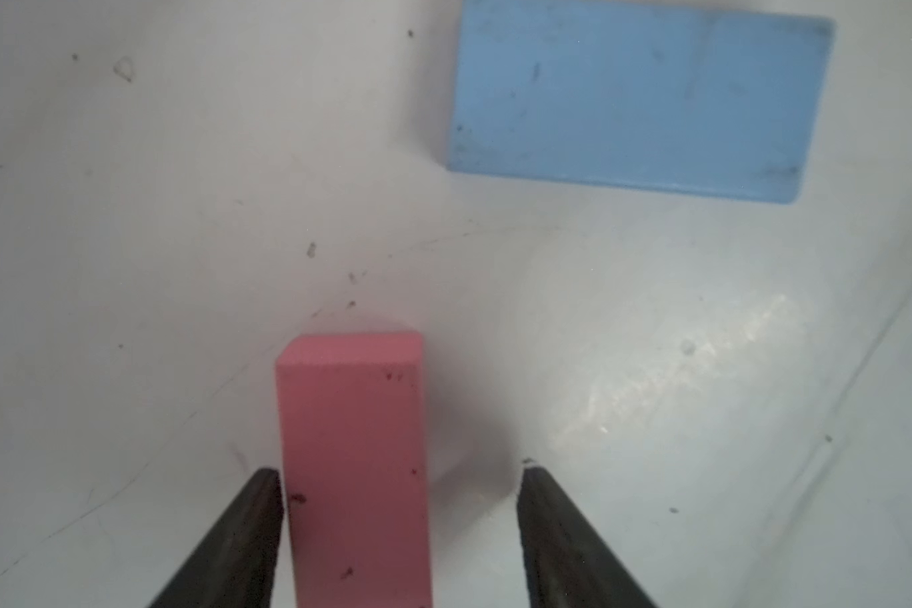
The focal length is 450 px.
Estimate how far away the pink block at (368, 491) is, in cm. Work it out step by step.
Actual size ~ 2.6 cm
Endpoints: (287, 494), (427, 489)
Size in pixels = sqrt((427 - 287)**2 + (494 - 489)**2) = 140 px
Distance = focal length * actual size / size in pixels = 450 * 2.6 / 140 = 8.4 cm
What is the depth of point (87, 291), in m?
0.101
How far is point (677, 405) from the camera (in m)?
0.096
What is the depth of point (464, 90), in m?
0.074
